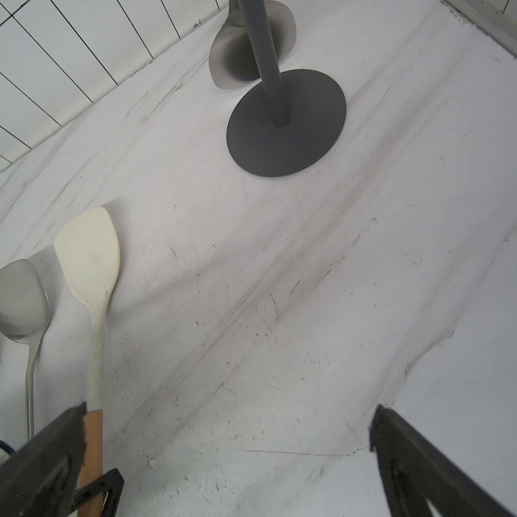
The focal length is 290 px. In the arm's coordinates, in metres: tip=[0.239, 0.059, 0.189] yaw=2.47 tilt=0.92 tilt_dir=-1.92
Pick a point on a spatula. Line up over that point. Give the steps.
Spatula: at (88, 255)
Going straight down, the gripper lands at: (310, 401)
Gap right in the image ≈ -0.266 m
Gap up in the image ≈ 0.155 m
Image right, in the arm's axes = (cos(yaw), sin(yaw)) = (cos(2.47), sin(2.47)) = (-0.783, 0.622)
Image up, in the arm's axes = (-sin(yaw), cos(yaw)) = (-0.622, -0.783)
Move = gap right × image right + gap up × image up = -0.266 × (-0.783, 0.622) + 0.155 × (-0.622, -0.783) = (0.112, -0.287) m
Goal = tip + move = (0.239, 0.059) + (0.112, -0.287) = (0.351, -0.228) m
Distance to move = √(0.112² + (-0.287)²) = 0.308 m
Lined up to begin with (within 0.02 m)? 0.308 ≥ 0.02, so no
